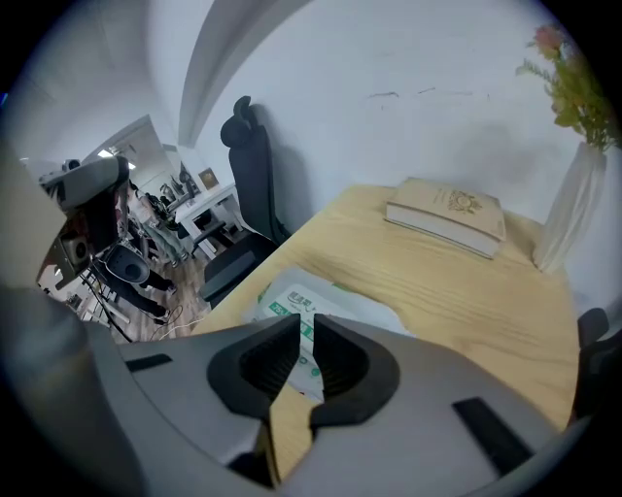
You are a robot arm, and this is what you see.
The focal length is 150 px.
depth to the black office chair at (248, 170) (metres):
0.617
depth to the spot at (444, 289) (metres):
0.159
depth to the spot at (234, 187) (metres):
1.214
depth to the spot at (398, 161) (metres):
0.334
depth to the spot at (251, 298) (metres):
0.256
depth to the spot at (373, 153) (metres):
0.367
